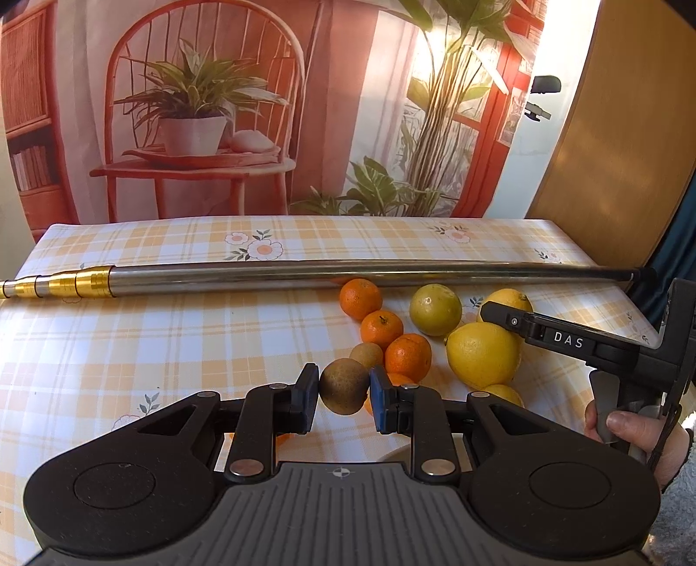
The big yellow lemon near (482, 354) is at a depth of 223 millimeters.
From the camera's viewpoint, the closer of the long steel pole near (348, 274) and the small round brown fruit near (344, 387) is the small round brown fruit.
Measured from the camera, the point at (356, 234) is 396 millimeters away.
